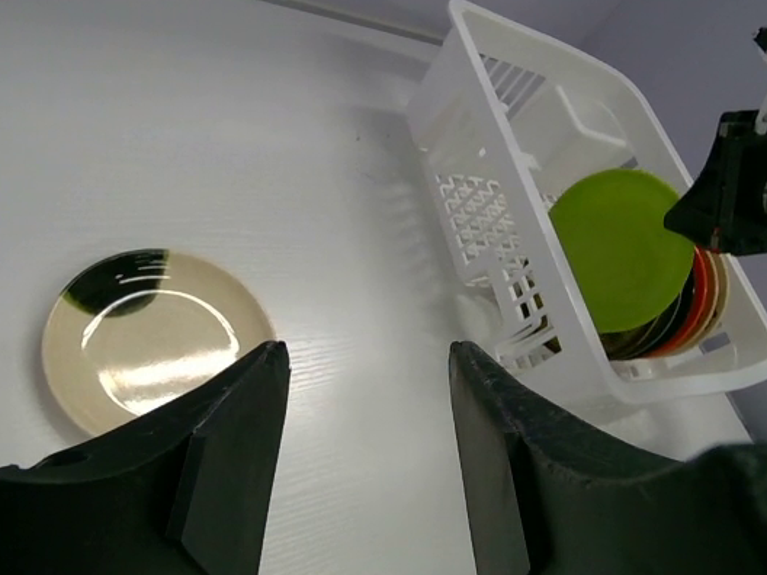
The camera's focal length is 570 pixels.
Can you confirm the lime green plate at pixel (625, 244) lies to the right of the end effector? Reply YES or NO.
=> YES
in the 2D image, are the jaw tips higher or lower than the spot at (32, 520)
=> higher
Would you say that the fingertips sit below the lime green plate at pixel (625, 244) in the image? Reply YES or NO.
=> YES
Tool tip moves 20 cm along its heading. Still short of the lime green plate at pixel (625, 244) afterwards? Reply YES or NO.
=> YES
